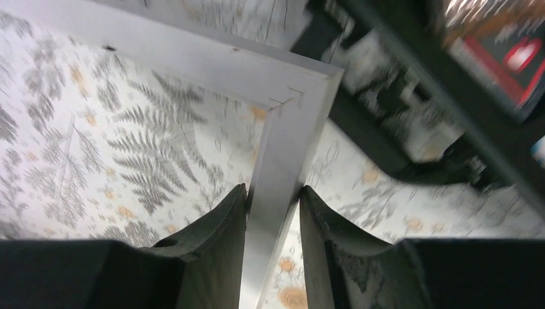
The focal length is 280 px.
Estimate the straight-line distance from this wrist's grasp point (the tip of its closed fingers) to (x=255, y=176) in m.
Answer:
0.017

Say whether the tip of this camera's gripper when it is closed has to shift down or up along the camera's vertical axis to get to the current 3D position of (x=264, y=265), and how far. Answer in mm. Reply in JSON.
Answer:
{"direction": "down", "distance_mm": 39}

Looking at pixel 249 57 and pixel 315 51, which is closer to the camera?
pixel 249 57

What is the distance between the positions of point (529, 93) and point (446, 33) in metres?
0.065

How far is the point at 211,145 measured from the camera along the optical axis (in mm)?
251

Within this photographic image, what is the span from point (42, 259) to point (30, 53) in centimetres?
31.1

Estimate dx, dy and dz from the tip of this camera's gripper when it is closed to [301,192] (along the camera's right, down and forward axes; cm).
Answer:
(1.4, 0.0, -0.6)

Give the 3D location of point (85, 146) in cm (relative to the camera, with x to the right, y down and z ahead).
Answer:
(-19.6, -1.2, 28.4)

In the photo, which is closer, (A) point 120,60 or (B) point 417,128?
(B) point 417,128

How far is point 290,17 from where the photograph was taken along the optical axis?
0.192 m

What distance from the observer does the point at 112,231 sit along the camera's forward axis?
0.335 meters

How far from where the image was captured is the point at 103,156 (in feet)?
0.938

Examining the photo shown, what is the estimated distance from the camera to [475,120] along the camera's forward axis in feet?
0.479

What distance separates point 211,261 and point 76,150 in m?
0.295

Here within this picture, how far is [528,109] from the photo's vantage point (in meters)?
0.141

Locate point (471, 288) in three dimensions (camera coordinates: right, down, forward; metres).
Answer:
(0.021, 0.014, 0.030)

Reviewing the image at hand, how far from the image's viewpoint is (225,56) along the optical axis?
4.72 inches

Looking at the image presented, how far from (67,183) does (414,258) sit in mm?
381

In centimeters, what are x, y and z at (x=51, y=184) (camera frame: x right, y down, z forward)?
(-26.2, 3.1, 32.2)

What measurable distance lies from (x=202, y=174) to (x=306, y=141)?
0.168 meters

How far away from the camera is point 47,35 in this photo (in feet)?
0.780

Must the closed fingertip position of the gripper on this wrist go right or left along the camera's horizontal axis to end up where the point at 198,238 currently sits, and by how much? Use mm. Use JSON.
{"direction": "left", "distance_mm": 21}

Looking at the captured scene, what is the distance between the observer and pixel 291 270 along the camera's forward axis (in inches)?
11.80

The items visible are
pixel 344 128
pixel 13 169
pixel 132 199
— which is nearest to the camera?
pixel 344 128

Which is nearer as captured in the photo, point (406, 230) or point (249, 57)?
point (249, 57)

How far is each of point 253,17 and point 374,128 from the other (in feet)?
0.379

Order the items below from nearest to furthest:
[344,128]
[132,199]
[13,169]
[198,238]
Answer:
[198,238]
[344,128]
[132,199]
[13,169]
